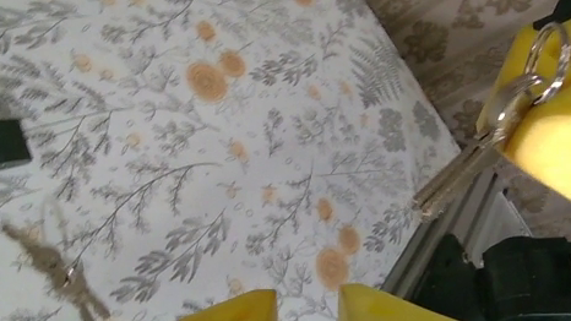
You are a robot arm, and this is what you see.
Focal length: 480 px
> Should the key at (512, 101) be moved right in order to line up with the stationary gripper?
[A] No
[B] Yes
[A] No
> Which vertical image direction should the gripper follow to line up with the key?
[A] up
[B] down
[A] up
